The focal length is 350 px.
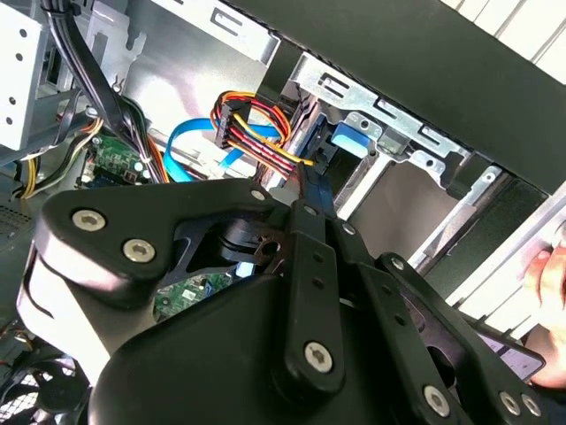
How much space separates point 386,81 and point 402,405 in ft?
0.357

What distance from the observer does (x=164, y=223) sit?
8.4 cm

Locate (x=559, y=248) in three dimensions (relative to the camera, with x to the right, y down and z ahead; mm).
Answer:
(279, 39, 349)

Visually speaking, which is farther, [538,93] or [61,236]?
[538,93]

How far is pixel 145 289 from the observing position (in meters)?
0.071

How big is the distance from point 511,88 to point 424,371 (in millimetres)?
112

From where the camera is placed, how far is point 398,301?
0.310 feet

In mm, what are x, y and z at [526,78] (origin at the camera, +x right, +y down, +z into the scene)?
(91, -49, 128)

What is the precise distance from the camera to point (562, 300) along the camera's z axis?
34.0 centimetres

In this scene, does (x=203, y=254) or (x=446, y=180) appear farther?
(x=446, y=180)

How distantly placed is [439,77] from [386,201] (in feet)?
0.543

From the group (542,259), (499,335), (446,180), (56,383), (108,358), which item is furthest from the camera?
(499,335)

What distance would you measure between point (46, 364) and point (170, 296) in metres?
0.131

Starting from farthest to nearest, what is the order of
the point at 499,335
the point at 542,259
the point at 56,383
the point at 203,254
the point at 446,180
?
the point at 499,335
the point at 542,259
the point at 56,383
the point at 446,180
the point at 203,254

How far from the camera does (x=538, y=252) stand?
36.2 centimetres

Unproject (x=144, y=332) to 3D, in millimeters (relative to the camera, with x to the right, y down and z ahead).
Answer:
(-26, 23, 65)

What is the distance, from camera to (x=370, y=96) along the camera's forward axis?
0.454 ft

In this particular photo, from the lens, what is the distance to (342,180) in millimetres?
173

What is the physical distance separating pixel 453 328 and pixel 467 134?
3.06 inches

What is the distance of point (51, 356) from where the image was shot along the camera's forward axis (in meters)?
0.348

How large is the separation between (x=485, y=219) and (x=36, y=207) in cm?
37.2

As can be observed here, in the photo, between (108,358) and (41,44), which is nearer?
(108,358)

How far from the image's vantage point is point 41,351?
348 mm
